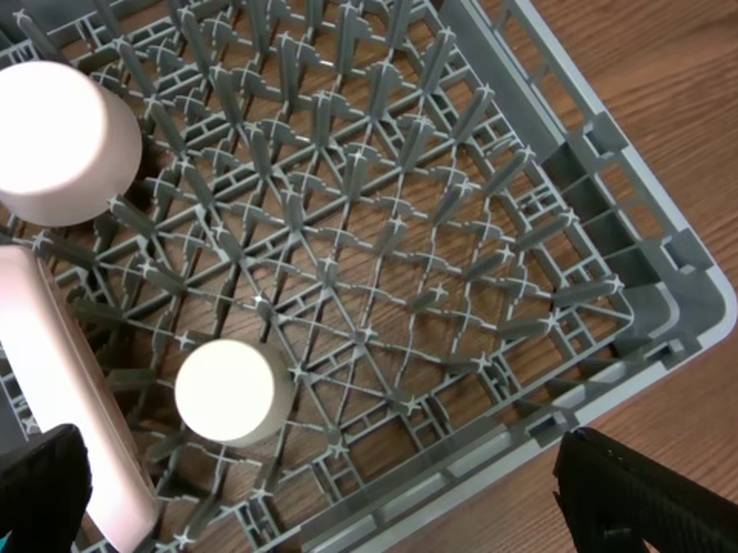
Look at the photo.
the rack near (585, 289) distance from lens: 15.5 inches
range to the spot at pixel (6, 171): 12.2 inches
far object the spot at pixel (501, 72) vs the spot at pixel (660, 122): The spot at pixel (660, 122)
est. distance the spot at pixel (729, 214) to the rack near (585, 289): 7.0 inches
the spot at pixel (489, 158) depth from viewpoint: 16.9 inches
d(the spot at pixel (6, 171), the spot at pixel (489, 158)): 14.3 inches
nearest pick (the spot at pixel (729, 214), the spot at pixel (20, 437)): The spot at pixel (20, 437)
